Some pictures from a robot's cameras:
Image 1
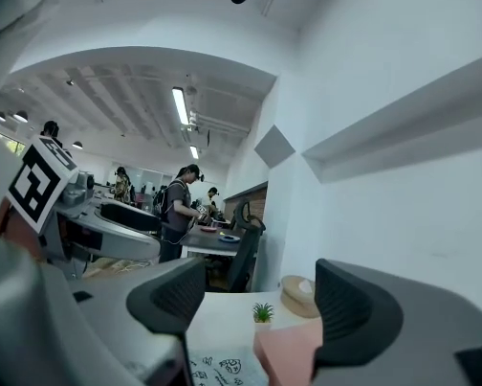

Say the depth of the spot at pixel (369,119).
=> It's about 14.1 inches away.
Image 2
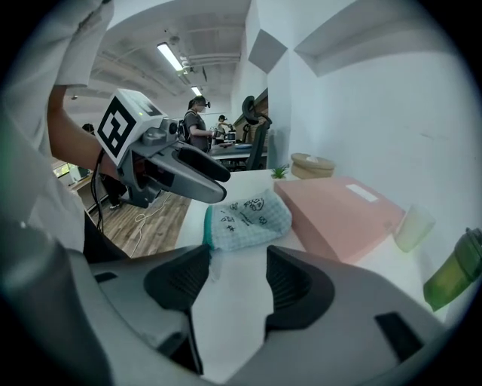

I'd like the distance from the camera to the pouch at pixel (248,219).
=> Approximately 9.5 inches.
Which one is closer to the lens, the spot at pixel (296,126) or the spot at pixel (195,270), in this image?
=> Pretty sure it's the spot at pixel (195,270).
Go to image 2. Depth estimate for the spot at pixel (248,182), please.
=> It's about 18.3 inches away.
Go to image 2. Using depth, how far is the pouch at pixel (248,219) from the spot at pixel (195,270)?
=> Somewhere around 7.0 inches.
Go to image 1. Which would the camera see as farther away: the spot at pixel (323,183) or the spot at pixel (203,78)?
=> Looks like the spot at pixel (203,78).
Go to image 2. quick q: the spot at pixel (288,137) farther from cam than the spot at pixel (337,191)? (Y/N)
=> Y
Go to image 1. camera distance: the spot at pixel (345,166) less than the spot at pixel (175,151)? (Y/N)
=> Y
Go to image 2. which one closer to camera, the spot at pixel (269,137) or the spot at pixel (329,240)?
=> That's the spot at pixel (329,240).
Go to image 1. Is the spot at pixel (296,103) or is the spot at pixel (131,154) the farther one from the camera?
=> The spot at pixel (131,154).
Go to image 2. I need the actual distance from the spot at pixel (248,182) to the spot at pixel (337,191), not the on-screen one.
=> About 12.3 inches apart.
